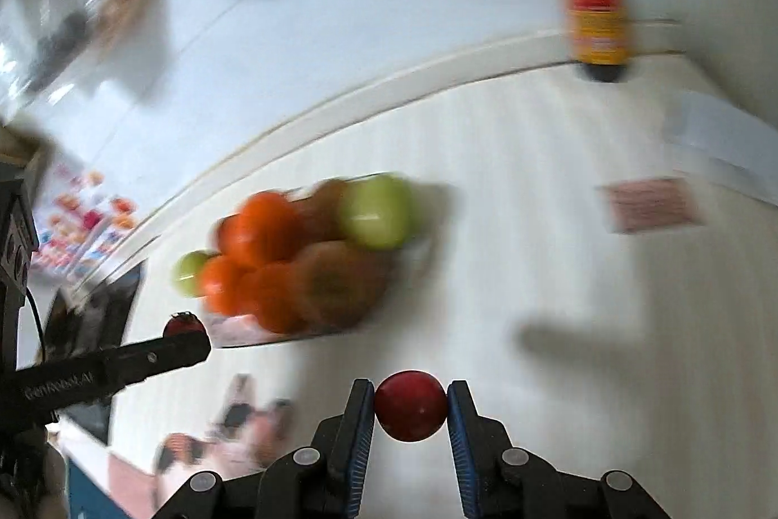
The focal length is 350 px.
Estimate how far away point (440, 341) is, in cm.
25.1
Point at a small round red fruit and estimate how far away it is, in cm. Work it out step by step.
Pixel: (410, 402)
Edge pixels: (395, 373), (427, 437)
Span in the image = sqrt((427 - 395)^2 + (437 - 373)^2) = 72 px
Real span ≈ 2.6 cm
Depth = focal length * real span / span in the image = 350 * 2.6 / 72 = 12.6 cm
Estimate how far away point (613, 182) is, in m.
0.238
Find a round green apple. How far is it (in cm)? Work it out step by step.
Pixel: (378, 214)
Edge pixels: (373, 175), (382, 250)
Span in the image = sqrt((382 - 373)^2 + (250 - 175)^2) = 76 px
Real span ≈ 5.5 cm
Depth = focal length * real span / span in the image = 350 * 5.5 / 76 = 25.3 cm
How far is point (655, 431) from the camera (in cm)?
16.4
